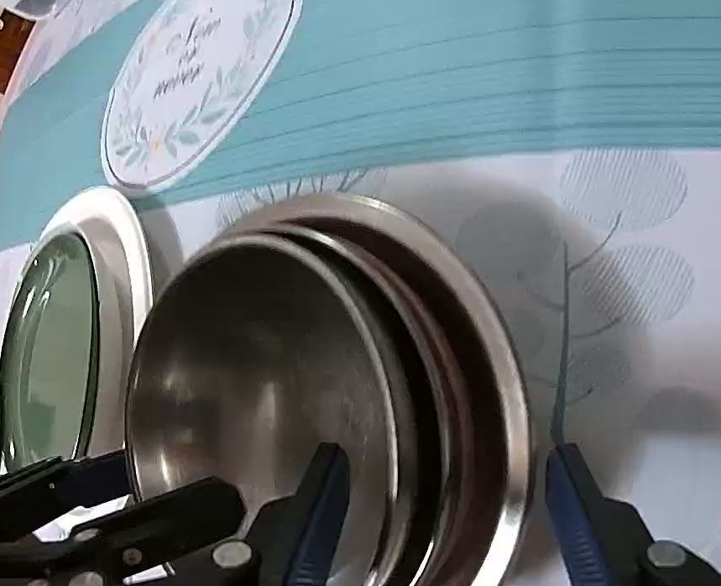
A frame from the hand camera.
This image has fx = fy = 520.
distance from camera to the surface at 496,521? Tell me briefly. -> 109 millimetres.
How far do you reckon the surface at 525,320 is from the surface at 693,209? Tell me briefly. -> It's about 68 millimetres.
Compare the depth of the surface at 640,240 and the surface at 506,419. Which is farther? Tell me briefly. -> I'd go with the surface at 640,240.
